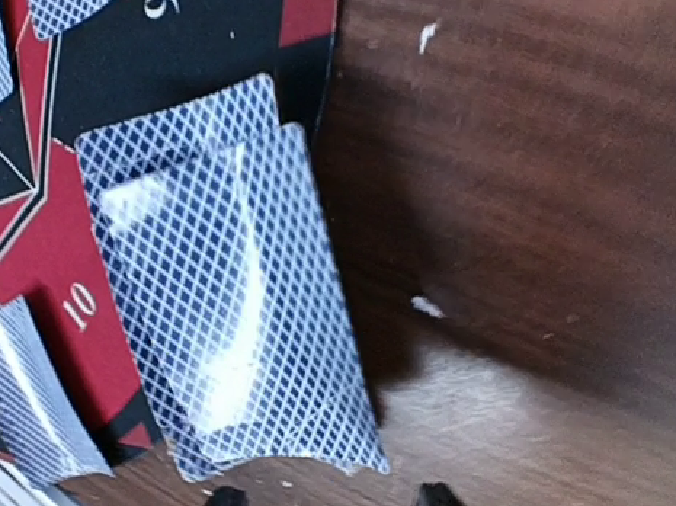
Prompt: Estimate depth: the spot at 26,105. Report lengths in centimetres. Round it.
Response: 16cm.

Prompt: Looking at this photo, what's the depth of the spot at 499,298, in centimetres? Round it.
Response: Roughly 12cm from the viewpoint.

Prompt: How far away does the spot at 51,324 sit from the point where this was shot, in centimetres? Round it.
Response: I'd estimate 18cm.

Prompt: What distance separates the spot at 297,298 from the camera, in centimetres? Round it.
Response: The spot at 297,298 sits about 12cm away.

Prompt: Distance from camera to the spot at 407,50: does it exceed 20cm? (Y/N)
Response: N

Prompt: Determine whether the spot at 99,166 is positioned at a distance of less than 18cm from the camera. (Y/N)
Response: Y

